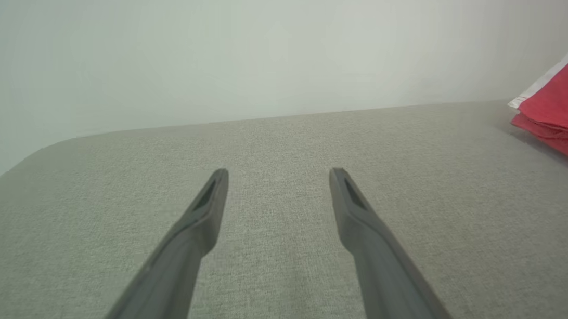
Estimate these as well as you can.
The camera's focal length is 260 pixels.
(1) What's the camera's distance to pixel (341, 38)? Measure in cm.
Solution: 53.5
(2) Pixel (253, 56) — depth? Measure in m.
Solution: 0.525
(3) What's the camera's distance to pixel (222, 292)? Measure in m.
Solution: 0.169
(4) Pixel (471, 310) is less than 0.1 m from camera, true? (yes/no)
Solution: no
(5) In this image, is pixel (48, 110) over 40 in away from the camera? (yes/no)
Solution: no
